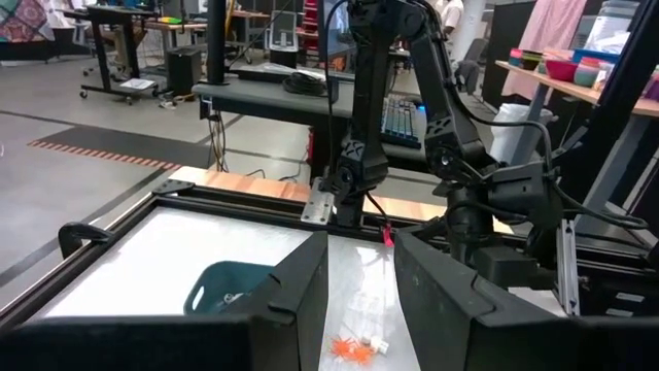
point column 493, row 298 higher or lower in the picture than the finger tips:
lower
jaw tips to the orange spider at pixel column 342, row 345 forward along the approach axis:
22.6 centimetres
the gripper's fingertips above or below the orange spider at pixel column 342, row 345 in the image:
above
